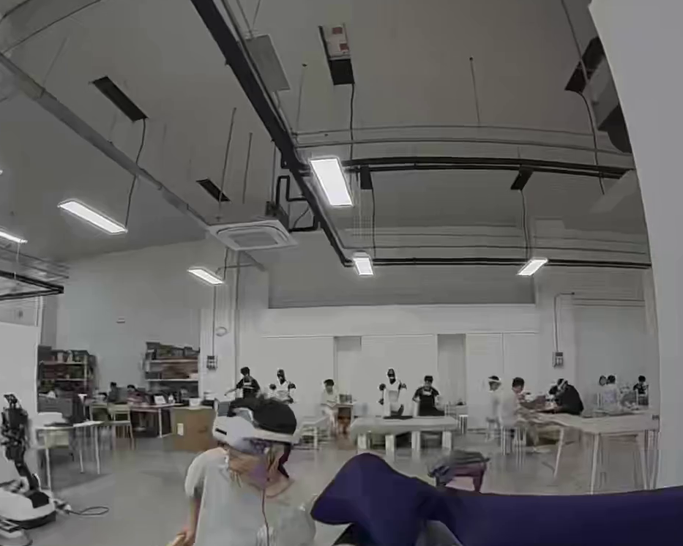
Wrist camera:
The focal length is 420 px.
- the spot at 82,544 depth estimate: 2.45 meters
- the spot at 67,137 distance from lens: 5.98 meters
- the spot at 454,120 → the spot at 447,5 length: 2.34 meters
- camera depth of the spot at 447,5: 4.12 meters
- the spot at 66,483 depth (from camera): 4.10 meters
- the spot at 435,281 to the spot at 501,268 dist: 1.43 meters
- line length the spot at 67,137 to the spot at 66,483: 5.31 meters
